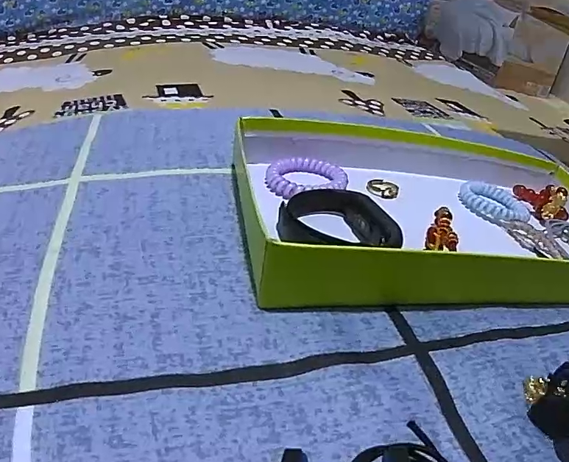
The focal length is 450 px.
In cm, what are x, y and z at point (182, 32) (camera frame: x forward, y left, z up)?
(112.3, 27.9, 54.8)

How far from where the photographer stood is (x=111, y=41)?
38.96 inches

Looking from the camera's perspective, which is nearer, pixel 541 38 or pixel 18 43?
pixel 18 43

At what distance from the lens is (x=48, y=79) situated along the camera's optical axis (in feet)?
2.40

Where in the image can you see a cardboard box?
(518,9)

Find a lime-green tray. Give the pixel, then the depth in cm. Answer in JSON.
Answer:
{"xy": [452, 279], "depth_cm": 19.8}

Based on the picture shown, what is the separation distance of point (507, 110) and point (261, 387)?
103.3cm

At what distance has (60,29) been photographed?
109.2 centimetres

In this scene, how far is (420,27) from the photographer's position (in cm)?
146.4

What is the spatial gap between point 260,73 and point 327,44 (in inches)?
18.41

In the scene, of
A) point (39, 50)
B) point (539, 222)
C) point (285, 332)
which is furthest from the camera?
point (39, 50)

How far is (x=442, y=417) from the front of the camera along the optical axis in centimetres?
15.1

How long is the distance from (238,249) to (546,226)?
0.22 metres

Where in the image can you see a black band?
(338, 220)

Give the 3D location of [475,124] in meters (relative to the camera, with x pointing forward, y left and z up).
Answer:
(0.770, -0.337, 0.211)

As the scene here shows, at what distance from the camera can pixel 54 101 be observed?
613mm

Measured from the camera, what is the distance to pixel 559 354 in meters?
0.19

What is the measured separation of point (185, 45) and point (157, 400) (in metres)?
1.00

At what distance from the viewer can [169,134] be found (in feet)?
1.12

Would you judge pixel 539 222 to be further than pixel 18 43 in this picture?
No
